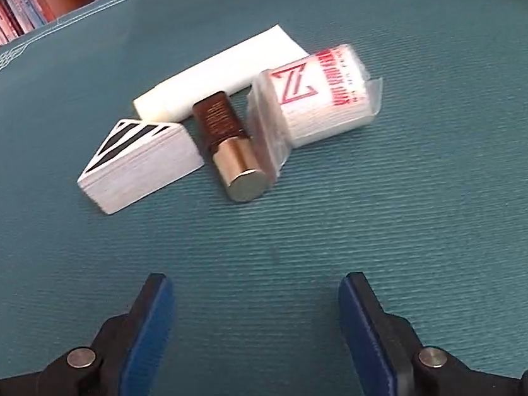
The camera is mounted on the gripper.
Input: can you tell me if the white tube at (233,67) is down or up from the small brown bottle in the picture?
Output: up
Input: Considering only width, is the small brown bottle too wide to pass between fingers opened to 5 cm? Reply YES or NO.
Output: NO
